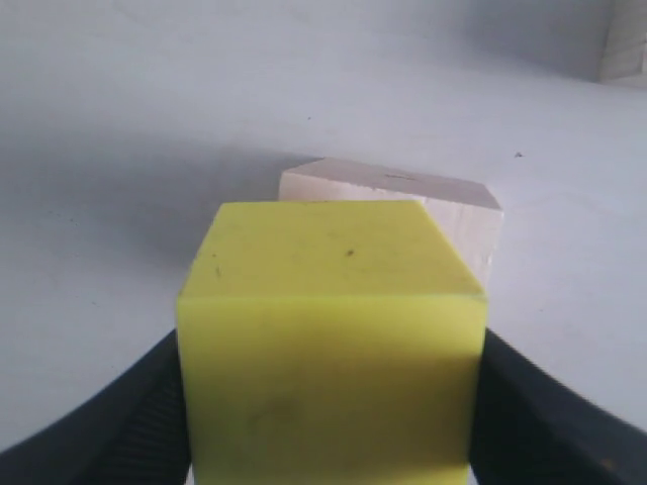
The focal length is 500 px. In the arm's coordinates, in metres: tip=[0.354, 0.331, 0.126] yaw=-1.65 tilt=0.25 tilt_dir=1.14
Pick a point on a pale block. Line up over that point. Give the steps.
Pale block: pixel (461, 206)
Spot straight below the gripper: (327, 362)
Gap right in the picture ≈ 0.032 m
Gap up in the picture ≈ 0.026 m
Picture right, in the arm's axes = (cos(yaw), sin(yaw)) = (cos(-1.65), sin(-1.65)) = (-0.079, -0.997)
Picture up, in the arm's axes = (-sin(yaw), cos(yaw)) = (0.997, -0.079)
Move = gap right × picture right + gap up × picture up = 0.032 × (-0.079, -0.997) + 0.026 × (0.997, -0.079) = (0.023, -0.034) m
Target = tip + move = (0.354, 0.331) + (0.023, -0.034) = (0.377, 0.297) m
Length of the move = √(0.023² + (-0.034)²) = 0.041 m
Lined up before the move (within 0.02 m)? 0.041 ≥ 0.02, so no
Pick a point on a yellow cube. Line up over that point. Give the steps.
Yellow cube: pixel (331, 317)
Spot straight below the gripper: (327, 362)
Gap right in the picture ≈ 0.005 m
Gap up in the picture ≈ 0.025 m
Picture right, in the arm's axes = (cos(yaw), sin(yaw)) = (cos(-1.65), sin(-1.65)) = (-0.079, -0.997)
Picture up, in the arm's axes = (-sin(yaw), cos(yaw)) = (0.997, -0.079)
Move = gap right × picture right + gap up × picture up = 0.005 × (-0.079, -0.997) + 0.025 × (0.997, -0.079) = (0.025, -0.007) m
Target = tip + move = (0.354, 0.331) + (0.025, -0.007) = (0.379, 0.324) m
Length of the move = √(0.025² + (-0.007)²) = 0.026 m
Lined up before the move (within 0.02 m)? 0.026 ≥ 0.02, so no
